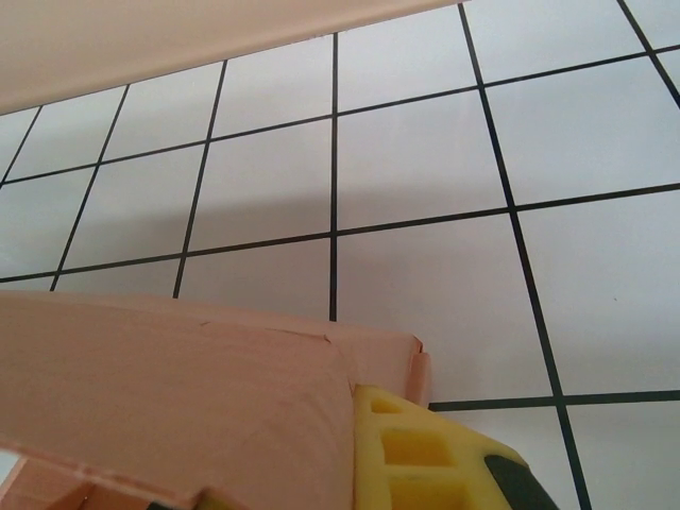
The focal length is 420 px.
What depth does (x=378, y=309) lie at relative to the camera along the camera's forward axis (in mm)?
218

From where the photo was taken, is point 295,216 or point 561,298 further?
point 295,216

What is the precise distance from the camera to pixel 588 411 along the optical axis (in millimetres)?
172

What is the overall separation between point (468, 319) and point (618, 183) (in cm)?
11.0

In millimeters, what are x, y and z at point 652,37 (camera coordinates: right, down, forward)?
(195, -138, 259)

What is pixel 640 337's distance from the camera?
181 mm

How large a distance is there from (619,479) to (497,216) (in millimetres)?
129

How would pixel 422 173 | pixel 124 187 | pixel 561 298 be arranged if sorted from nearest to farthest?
pixel 561 298
pixel 422 173
pixel 124 187

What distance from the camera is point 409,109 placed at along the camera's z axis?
28.1cm

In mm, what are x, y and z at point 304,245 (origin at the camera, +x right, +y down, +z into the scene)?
(-21, -8, 249)

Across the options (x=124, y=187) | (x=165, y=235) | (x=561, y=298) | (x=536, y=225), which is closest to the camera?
(x=561, y=298)

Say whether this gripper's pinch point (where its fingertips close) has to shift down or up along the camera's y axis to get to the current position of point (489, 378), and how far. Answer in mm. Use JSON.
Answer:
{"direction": "down", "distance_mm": 19}

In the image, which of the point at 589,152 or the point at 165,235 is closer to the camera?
the point at 589,152

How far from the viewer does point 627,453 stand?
0.162 m

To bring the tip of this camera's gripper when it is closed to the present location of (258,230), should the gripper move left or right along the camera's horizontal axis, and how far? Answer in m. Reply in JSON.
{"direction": "left", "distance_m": 0.053}

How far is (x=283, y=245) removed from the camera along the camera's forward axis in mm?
253

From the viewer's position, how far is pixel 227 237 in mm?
267

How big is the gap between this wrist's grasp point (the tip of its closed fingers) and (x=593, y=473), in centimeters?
12.8

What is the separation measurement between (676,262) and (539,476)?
11.7 centimetres

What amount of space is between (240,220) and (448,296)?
0.140 meters

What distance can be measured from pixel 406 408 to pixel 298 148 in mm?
238

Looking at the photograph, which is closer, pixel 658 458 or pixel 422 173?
pixel 658 458

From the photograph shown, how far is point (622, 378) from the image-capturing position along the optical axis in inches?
6.88

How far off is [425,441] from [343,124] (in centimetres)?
25.2

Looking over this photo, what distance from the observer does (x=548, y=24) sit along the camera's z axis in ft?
0.943

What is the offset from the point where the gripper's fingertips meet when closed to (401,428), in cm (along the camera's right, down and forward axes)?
(0.9, -0.5, -2.1)

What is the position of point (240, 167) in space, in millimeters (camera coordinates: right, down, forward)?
(-70, -65, 296)
